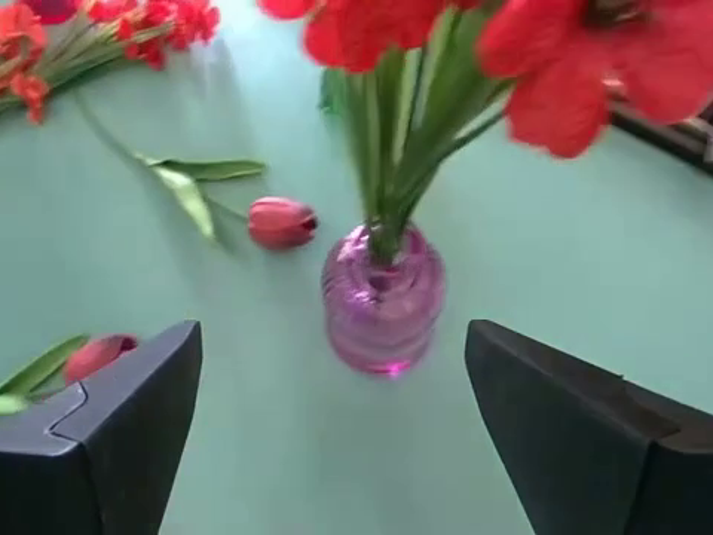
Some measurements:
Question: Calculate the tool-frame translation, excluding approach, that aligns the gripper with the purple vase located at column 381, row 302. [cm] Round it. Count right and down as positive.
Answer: (2, 4)

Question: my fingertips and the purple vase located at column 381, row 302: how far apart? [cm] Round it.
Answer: 11

